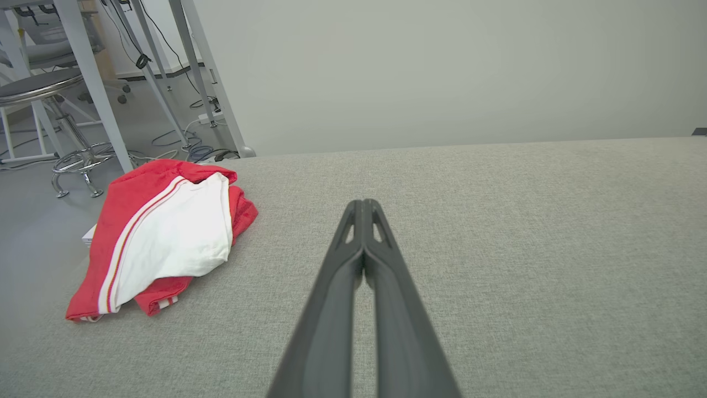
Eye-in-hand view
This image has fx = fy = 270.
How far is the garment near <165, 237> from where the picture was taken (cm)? It's roughly 25.7 cm from the lens.
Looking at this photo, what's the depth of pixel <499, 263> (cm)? It's about 25.0 cm away.
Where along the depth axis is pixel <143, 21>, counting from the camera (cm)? About 188.7 cm.
